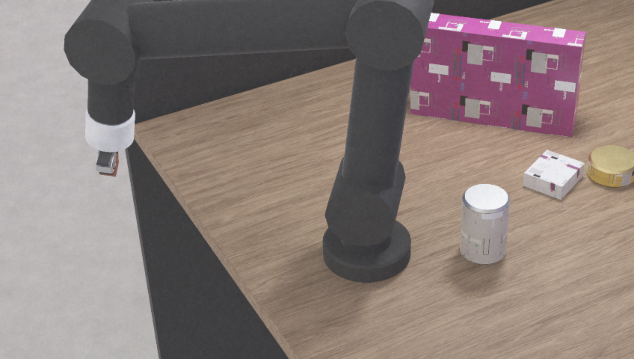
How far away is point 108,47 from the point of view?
1649 mm

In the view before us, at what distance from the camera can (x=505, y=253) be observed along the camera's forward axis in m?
1.856

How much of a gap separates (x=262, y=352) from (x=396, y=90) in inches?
48.47

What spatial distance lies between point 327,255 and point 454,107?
0.478m

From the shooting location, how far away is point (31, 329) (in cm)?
313.0

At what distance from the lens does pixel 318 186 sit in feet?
6.646

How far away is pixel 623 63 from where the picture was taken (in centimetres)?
232.3

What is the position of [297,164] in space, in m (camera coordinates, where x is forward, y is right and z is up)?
(2.082, -0.035, 0.027)

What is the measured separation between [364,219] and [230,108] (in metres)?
0.573

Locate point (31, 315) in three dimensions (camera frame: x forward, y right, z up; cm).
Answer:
(317.6, -77.8, -36.9)

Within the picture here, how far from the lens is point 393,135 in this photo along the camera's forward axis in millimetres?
1692

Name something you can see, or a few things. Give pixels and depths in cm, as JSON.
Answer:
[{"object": "can", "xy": [611, 166], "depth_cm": 198.4}]

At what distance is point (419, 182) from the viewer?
2026mm

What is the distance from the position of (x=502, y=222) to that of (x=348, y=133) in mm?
285

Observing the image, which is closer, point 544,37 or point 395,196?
point 395,196

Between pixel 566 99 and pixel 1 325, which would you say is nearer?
pixel 566 99

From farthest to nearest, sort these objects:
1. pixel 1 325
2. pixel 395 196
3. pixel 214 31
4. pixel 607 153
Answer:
pixel 1 325 → pixel 607 153 → pixel 395 196 → pixel 214 31

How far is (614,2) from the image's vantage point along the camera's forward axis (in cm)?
252.8
